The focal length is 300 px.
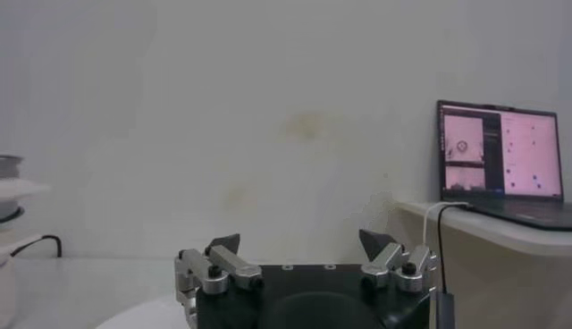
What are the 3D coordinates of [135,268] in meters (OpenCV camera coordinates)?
(-0.306, 0.197, 0.585)

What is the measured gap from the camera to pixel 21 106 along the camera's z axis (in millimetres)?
617

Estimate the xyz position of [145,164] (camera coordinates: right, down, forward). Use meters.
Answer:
(-0.317, -0.011, 0.650)

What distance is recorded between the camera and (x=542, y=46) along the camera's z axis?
0.829 metres

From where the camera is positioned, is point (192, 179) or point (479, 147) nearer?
point (192, 179)

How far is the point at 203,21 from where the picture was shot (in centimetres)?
67.3

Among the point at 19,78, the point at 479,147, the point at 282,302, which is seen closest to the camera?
the point at 282,302

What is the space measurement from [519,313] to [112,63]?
3.427 feet

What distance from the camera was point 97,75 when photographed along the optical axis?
0.639 m

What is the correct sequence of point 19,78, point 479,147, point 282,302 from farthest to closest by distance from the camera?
point 479,147
point 19,78
point 282,302

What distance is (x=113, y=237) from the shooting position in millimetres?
635

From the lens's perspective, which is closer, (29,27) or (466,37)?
(29,27)

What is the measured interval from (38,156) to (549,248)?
914 mm

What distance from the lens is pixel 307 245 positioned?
2.308 ft

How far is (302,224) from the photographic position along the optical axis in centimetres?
70.2

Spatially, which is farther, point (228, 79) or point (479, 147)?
point (479, 147)

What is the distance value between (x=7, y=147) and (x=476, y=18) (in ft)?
3.865

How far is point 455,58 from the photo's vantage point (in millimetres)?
781

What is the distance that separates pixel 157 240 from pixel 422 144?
0.681 meters

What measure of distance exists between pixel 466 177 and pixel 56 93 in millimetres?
969

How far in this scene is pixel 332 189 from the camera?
0.715 m

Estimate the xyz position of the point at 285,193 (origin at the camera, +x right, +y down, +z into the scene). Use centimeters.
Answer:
(-0.6, 5.6, 69.7)

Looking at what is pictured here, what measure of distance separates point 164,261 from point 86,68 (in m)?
0.453
